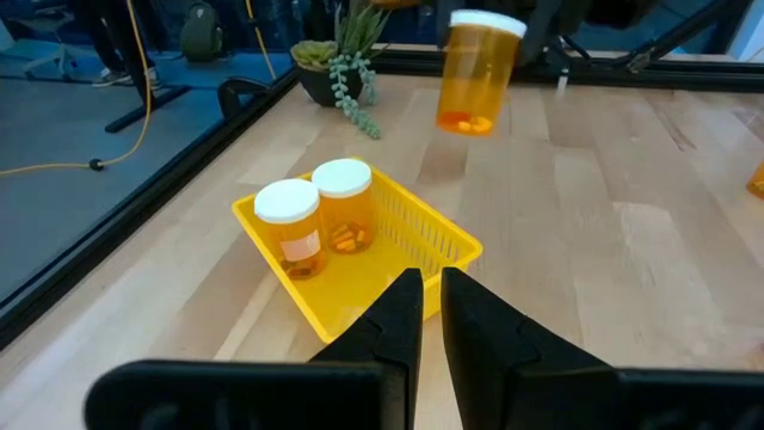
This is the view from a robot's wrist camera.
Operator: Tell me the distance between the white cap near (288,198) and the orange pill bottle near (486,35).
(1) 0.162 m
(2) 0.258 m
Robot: 1
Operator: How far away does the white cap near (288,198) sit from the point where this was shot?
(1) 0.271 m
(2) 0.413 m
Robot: 1
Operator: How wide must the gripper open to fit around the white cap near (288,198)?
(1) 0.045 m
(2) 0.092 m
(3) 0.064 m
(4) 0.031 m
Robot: 1
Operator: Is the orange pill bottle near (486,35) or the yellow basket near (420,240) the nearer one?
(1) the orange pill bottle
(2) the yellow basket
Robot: 1
